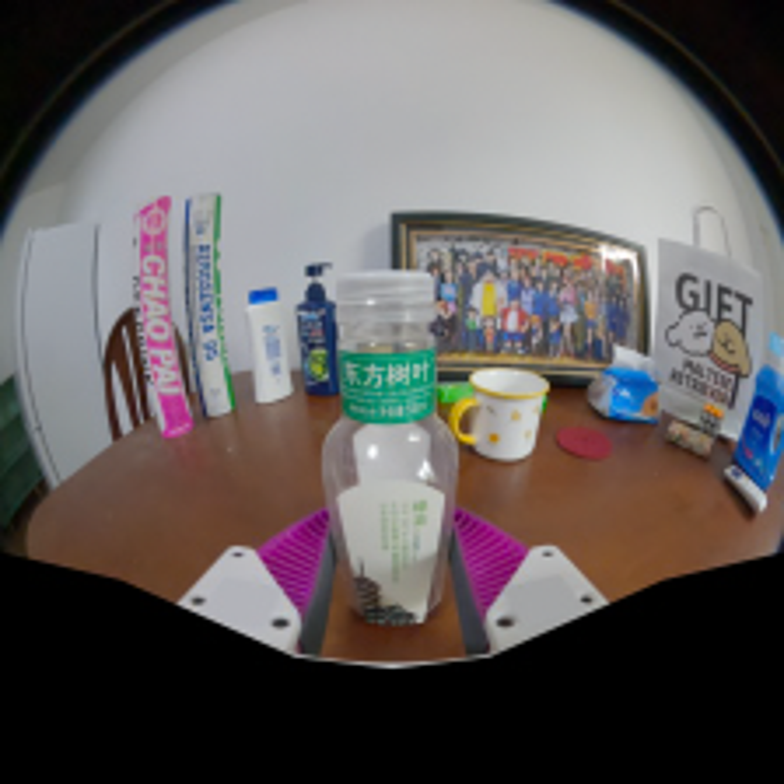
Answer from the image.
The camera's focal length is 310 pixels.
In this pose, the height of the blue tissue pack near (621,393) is 7.4 centimetres.
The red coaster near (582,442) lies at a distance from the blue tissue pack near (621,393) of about 14.4 centimetres.
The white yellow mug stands 8.7 centimetres high.
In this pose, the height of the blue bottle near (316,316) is 17.5 centimetres.
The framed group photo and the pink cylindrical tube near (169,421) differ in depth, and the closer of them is the pink cylindrical tube.
